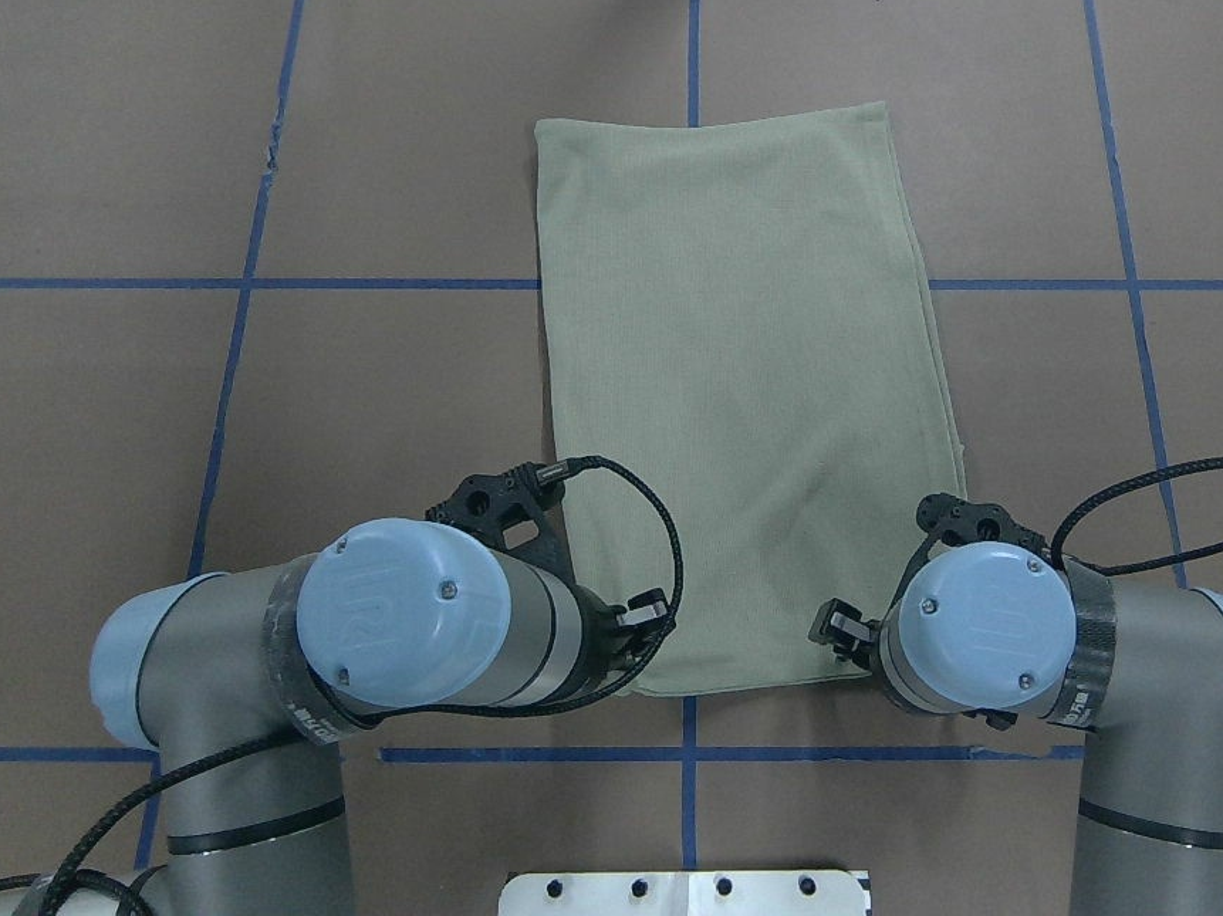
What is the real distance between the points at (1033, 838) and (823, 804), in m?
0.157
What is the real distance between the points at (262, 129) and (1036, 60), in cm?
75.7
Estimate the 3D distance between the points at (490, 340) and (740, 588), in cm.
31.2
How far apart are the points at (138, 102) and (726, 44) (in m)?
0.577
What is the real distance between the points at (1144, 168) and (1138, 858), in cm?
68.1
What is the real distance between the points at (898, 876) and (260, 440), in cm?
61.8
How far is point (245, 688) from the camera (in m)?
0.432
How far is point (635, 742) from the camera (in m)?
0.761
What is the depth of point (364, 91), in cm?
97.2
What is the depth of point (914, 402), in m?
0.850
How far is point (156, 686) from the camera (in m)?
0.438
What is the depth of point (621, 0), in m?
1.017
